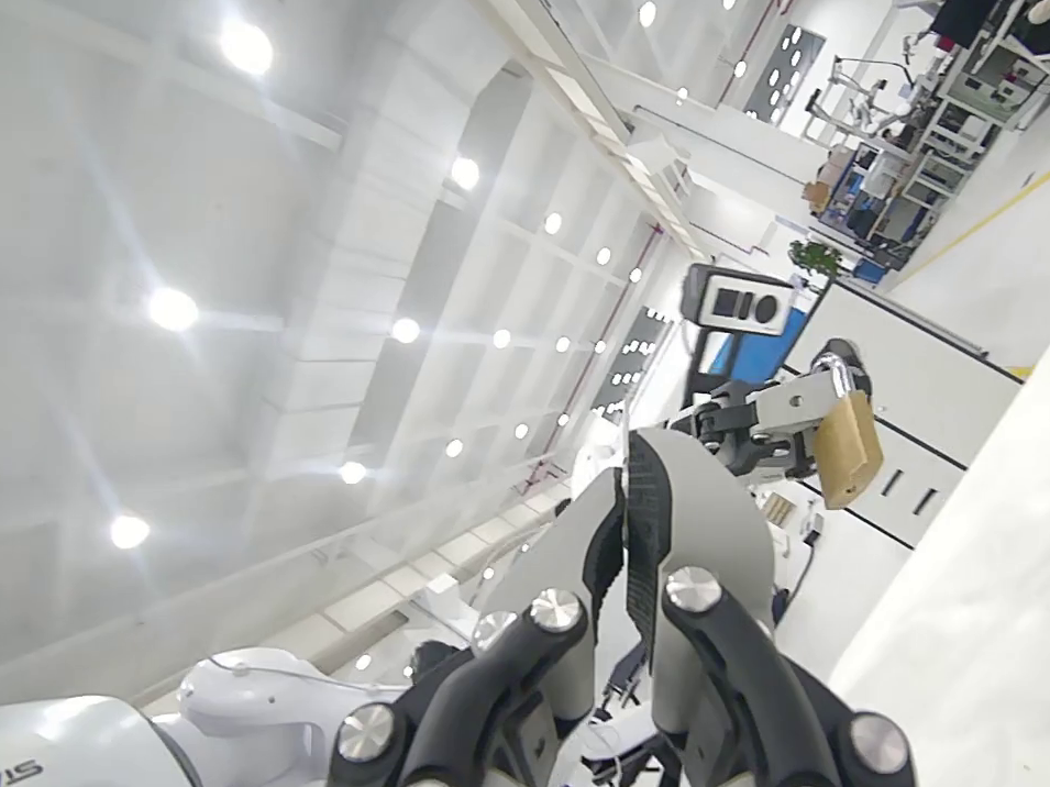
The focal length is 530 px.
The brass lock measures 2.9 cm across.
